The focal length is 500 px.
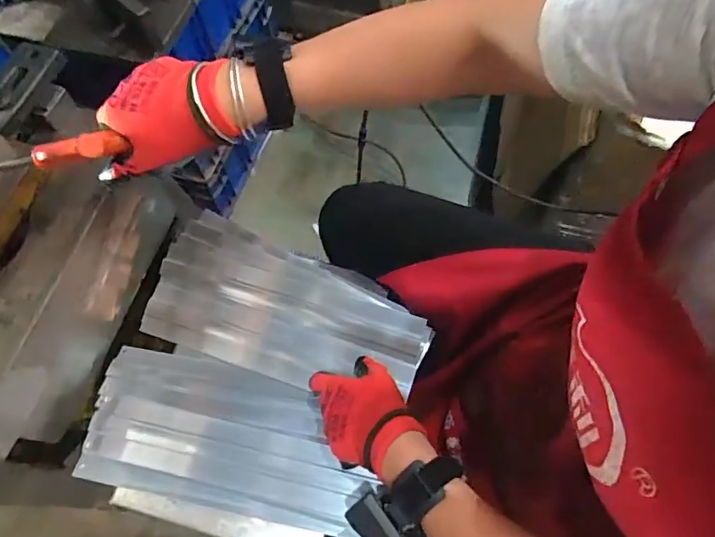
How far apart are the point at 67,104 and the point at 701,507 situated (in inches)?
24.80

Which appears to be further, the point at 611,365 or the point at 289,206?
the point at 289,206

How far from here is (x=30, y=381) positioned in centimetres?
46.5

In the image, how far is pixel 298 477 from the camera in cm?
50.7

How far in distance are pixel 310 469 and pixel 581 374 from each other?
0.986ft

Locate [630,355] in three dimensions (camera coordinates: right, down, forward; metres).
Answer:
(0.141, 0.045, 0.260)

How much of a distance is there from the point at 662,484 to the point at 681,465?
0.021m

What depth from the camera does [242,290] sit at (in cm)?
60.4

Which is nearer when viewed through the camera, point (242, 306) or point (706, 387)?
point (706, 387)

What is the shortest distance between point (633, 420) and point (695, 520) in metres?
0.052

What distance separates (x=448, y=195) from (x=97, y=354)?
3.195 feet

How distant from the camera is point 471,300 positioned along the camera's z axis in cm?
51.5

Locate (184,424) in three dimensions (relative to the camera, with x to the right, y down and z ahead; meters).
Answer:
(-0.183, 0.165, 0.531)

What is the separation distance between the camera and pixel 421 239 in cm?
61.2

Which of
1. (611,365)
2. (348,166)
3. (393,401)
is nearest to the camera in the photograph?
(611,365)

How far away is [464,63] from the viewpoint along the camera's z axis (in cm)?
36.4

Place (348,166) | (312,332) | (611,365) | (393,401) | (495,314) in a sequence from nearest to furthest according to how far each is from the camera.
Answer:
(611,365)
(393,401)
(495,314)
(312,332)
(348,166)

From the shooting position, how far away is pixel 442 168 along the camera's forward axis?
1.295 m

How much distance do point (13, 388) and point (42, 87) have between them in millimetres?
307

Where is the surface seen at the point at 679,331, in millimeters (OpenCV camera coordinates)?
(148, 29, 231)

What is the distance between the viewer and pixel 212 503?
0.509 m

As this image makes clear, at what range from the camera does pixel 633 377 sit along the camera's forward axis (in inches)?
10.22

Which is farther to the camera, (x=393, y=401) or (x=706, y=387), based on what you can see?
(x=393, y=401)
